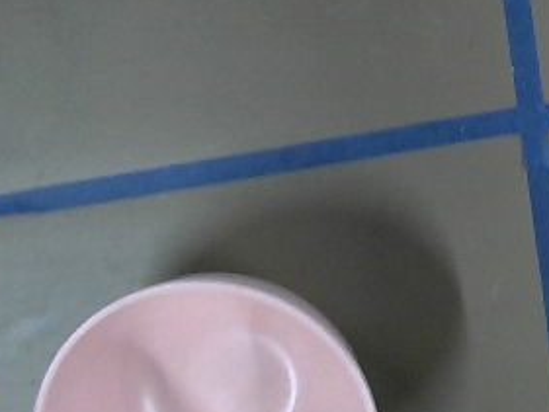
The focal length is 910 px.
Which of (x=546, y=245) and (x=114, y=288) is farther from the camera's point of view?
(x=114, y=288)

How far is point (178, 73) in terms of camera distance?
0.347 m

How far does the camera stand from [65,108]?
1.166 feet

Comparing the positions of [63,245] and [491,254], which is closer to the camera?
[491,254]

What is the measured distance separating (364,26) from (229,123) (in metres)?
0.063

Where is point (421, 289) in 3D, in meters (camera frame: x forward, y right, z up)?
(0.352, 0.057, -0.033)

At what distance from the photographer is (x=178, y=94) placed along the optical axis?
0.349 m

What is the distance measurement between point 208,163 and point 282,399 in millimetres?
98

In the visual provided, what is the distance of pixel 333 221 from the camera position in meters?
0.351

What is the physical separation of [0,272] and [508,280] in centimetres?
20.0

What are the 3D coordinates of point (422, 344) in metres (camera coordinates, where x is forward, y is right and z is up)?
(0.357, 0.059, -0.055)

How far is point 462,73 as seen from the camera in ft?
1.090

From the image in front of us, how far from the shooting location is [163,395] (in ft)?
1.211

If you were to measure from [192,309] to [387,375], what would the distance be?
0.082 metres

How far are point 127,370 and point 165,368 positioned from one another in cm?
1.5

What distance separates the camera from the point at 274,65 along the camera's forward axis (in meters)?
0.341

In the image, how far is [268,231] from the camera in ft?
1.166

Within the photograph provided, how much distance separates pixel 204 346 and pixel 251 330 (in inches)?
0.80

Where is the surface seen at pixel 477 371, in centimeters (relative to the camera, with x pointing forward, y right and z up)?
(35.6, 8.1, -6.7)

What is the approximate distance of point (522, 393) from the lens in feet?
1.166
